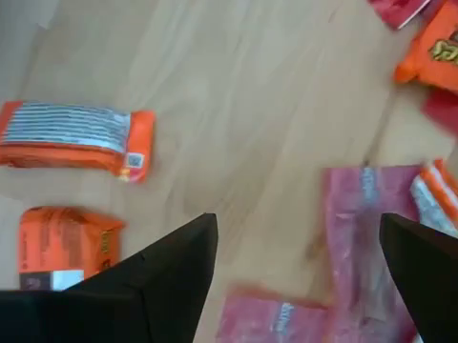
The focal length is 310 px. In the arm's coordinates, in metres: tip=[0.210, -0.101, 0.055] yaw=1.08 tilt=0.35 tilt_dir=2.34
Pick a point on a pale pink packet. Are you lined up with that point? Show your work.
Pale pink packet: pixel (261, 319)
Going straight down, the gripper lands at: (275, 206)
Error right in the picture ≈ -0.009 m
Error up in the picture ≈ -0.065 m
Picture right, in the arm's axes = (cos(yaw), sin(yaw)) = (cos(1.08), sin(1.08)) = (0.471, 0.882)
Picture up, in the arm's axes = (-sin(yaw), cos(yaw)) = (-0.882, 0.471)
Move = error right × picture right + error up × picture up = -0.009 × (0.471, 0.882) + (-0.065) × (-0.882, 0.471) = (0.053, -0.039) m
Target = tip + move = (0.210, -0.101) + (0.053, -0.039) = (0.263, -0.140) m
Length of the move = √(0.053² + (-0.039)²) = 0.066 m
Lined up (within 0.02 m)? 0.066 ≥ 0.02, so no
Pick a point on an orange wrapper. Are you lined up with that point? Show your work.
Orange wrapper: pixel (43, 134)
Going straight down, the gripper lands at: (275, 206)
Error right in the picture ≈ -0.116 m
Error up in the picture ≈ 0.038 m
Picture right, in the arm's axes = (cos(yaw), sin(yaw)) = (cos(1.08), sin(1.08)) = (0.471, 0.882)
Picture up, in the arm's axes = (-sin(yaw), cos(yaw)) = (-0.882, 0.471)
Move = error right × picture right + error up × picture up = -0.116 × (0.471, 0.882) + 0.038 × (-0.882, 0.471) = (-0.088, -0.084) m
Target = tip + move = (0.210, -0.101) + (-0.088, -0.084) = (0.122, -0.185) m
Length of the move = √((-0.088)² + (-0.084)²) = 0.122 m
Lined up (within 0.02 m)? 0.122 ≥ 0.02, so no
